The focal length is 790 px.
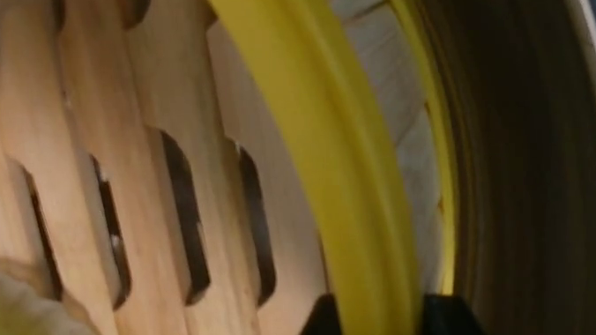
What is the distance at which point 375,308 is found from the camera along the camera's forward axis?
0.090 metres

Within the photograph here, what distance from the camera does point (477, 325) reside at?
10.3 cm

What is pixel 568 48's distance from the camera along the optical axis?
0.144 metres

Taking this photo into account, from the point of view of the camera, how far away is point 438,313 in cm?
10.5

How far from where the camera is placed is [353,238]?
0.288 feet

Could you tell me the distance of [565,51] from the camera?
0.144 m
